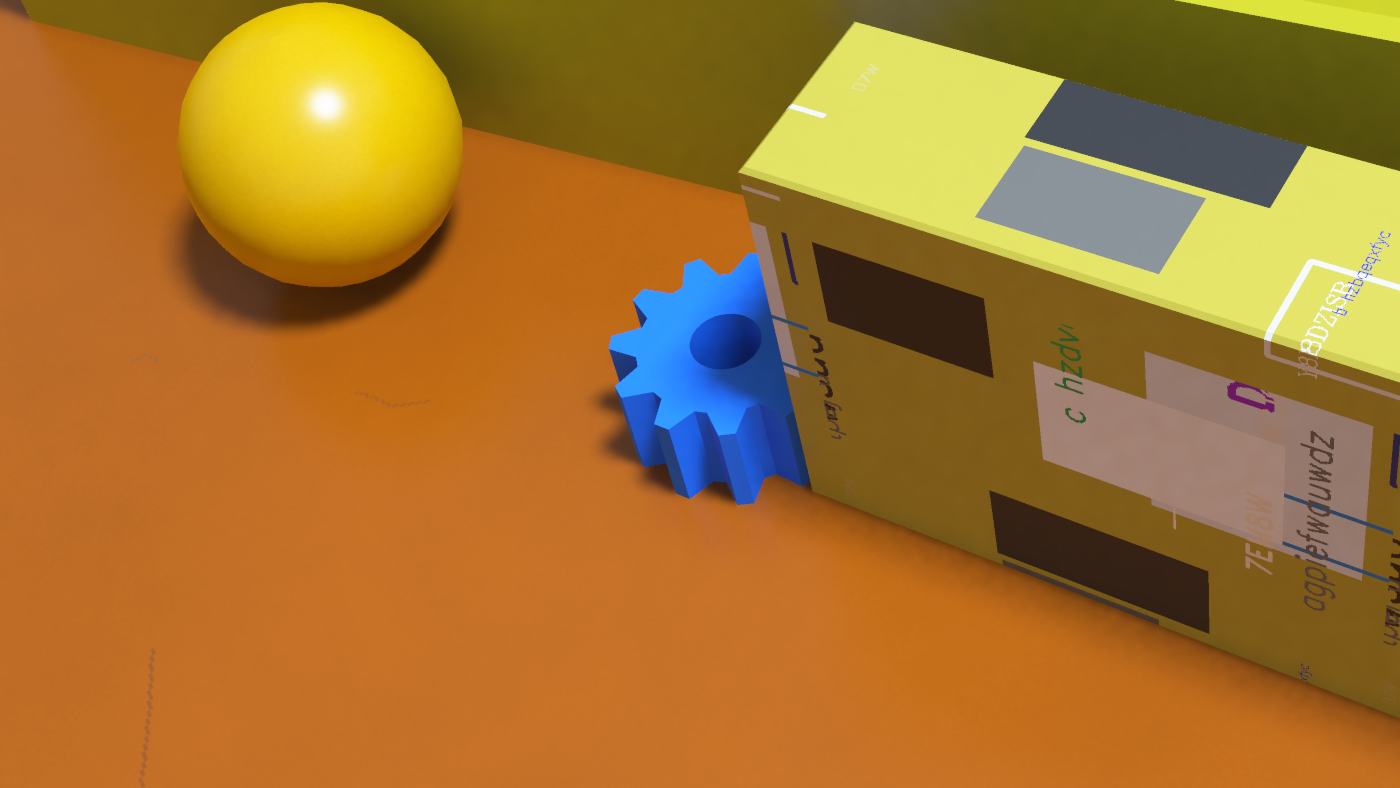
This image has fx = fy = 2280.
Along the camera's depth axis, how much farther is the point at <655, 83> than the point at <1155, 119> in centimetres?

11.1cm

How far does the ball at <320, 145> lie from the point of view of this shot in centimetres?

43.0cm

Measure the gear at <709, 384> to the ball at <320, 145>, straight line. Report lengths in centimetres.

8.9cm

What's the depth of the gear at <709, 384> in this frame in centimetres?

41.0cm

